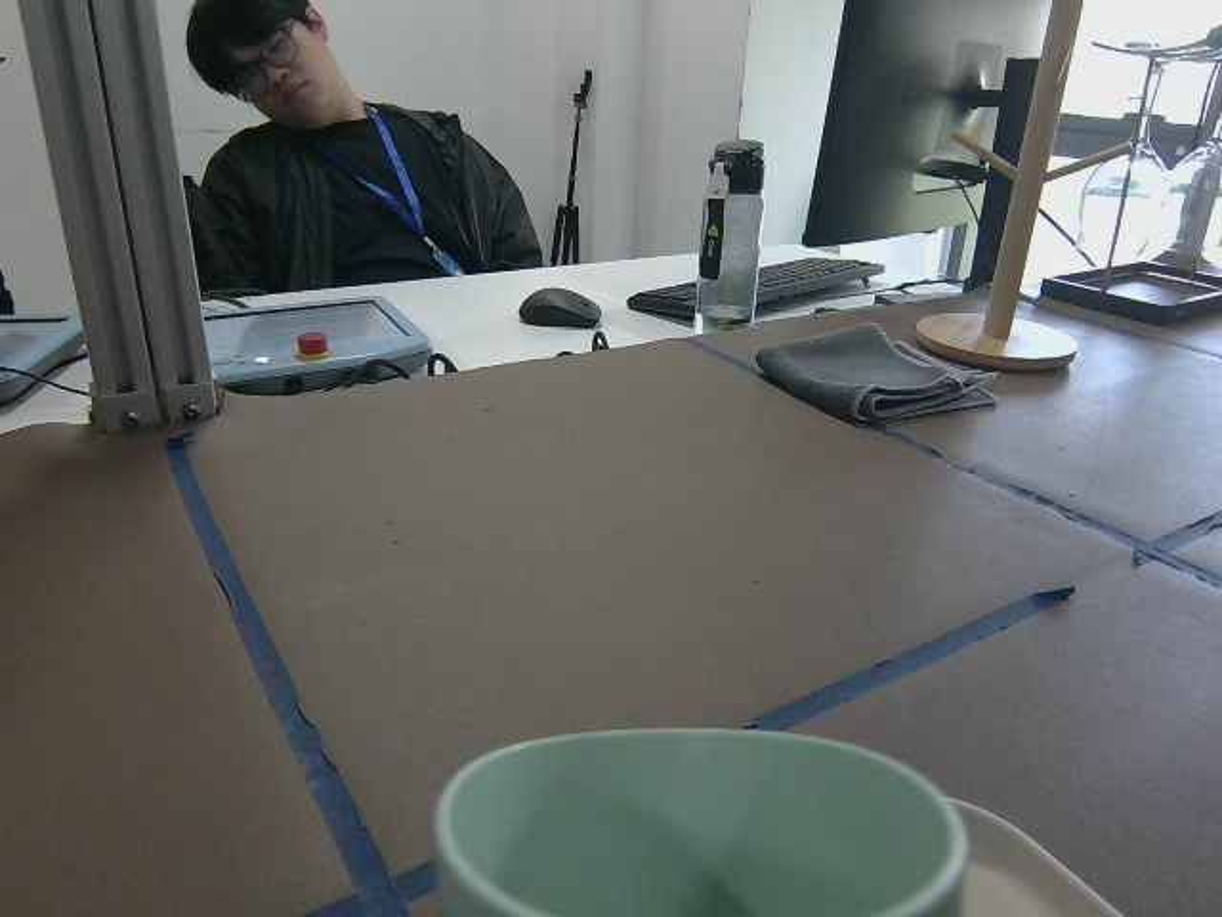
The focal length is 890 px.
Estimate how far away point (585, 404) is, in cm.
60.4
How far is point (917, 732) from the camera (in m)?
0.32
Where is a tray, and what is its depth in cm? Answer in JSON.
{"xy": [1016, 879], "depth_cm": 25.4}
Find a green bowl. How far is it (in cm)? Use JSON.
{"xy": [642, 822], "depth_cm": 16.4}
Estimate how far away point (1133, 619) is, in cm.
38.6
